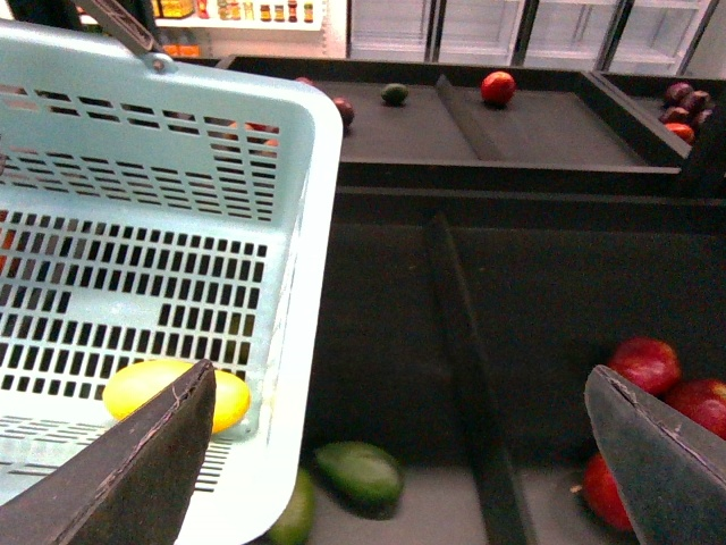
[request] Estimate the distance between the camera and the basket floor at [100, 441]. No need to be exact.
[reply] The basket floor at [100, 441] sits about 0.07 m away.
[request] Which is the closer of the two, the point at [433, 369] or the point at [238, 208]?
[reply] I'd say the point at [238, 208].
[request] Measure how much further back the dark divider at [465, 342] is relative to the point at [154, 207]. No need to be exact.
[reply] Roughly 0.14 m.
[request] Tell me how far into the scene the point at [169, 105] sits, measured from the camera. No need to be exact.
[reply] Looks like 0.32 m.
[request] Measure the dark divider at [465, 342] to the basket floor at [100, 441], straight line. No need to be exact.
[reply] Looks like 0.56 m.
